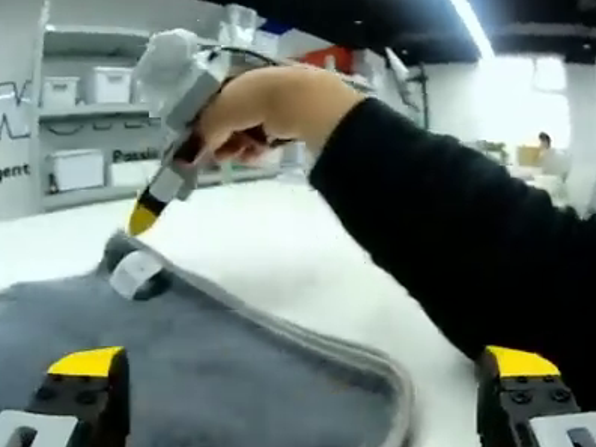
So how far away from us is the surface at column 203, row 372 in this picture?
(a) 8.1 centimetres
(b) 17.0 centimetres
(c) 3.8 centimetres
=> (b) 17.0 centimetres
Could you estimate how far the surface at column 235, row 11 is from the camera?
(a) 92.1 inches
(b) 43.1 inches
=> (a) 92.1 inches
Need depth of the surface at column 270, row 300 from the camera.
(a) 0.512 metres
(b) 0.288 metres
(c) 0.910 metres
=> (b) 0.288 metres
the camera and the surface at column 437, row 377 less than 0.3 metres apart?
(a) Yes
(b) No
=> (a) Yes
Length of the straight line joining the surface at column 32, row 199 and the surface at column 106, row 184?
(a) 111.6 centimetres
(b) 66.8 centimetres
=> (b) 66.8 centimetres
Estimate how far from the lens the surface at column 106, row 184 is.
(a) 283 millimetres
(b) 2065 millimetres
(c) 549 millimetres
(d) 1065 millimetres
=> (b) 2065 millimetres
